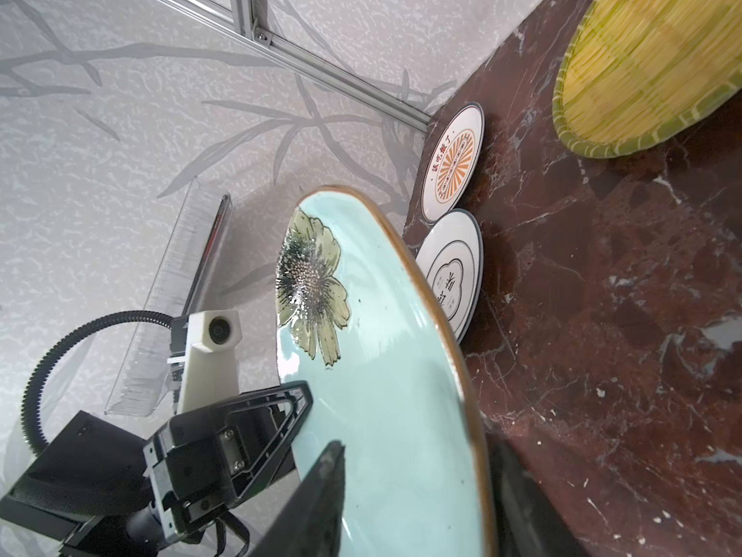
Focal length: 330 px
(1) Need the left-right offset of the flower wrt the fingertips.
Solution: Approximately 0.061 m left.
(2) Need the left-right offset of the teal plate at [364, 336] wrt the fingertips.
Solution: Approximately 0.021 m left.
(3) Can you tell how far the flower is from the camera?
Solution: 0.204 m or so.
